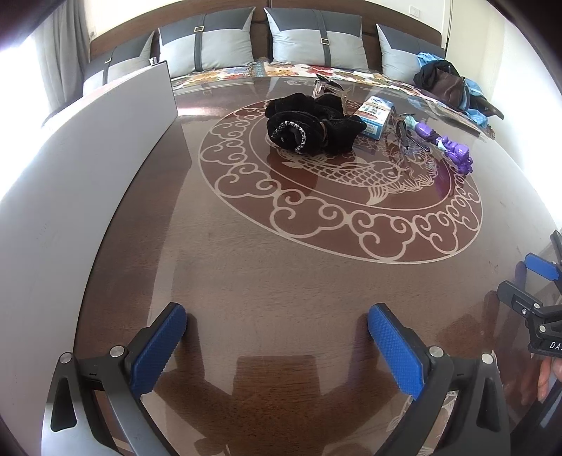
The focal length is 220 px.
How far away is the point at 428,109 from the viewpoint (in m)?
0.36

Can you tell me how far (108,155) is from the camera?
0.14m

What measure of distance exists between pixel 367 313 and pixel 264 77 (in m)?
0.54

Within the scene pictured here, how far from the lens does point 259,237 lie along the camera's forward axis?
14.3cm

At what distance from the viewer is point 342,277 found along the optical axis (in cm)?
12.6

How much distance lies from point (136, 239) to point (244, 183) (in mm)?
100

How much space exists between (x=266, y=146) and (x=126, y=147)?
0.483 ft

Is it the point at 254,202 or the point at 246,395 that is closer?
the point at 246,395

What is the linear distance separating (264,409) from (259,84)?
1.666 ft

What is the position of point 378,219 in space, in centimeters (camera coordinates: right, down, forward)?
(7.9, -1.8, 15.2)

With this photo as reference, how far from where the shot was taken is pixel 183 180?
0.591 feet

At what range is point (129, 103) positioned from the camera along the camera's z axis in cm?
15.1

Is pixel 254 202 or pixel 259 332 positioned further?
pixel 254 202

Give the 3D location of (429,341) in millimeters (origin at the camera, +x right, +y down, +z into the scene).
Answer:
(96, 61, 99)

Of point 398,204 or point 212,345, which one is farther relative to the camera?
point 398,204

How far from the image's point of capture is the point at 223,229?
14.7cm

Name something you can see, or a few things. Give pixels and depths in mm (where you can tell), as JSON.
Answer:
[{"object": "dark wood table", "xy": [281, 267], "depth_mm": 131}, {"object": "purple toy", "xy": [453, 151]}, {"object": "black scrunchie", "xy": [309, 126], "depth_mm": 154}, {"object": "blue box", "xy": [374, 118], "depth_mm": 217}]

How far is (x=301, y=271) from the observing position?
12.9cm
